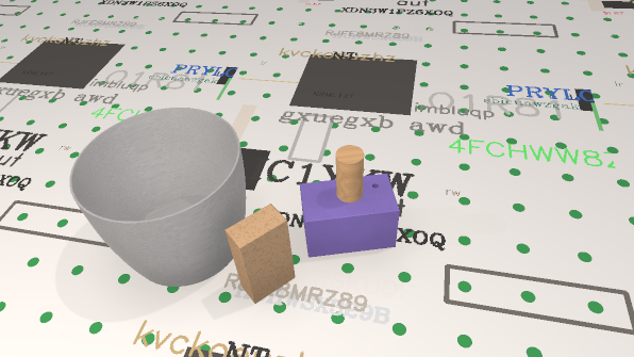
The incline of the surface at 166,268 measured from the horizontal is 80 deg.
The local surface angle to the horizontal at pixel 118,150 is 87 deg.
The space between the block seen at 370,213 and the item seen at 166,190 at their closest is 4.1 centimetres.
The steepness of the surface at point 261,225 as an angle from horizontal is 0 deg.
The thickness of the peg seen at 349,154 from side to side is 2.0 centimetres.
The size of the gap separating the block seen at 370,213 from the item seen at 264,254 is 1.9 centimetres.
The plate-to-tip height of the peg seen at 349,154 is 3.9 centimetres.
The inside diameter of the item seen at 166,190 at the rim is 11.4 centimetres.
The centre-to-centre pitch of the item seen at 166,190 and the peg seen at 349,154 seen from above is 13.4 centimetres.
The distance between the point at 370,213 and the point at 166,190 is 18.2 centimetres.
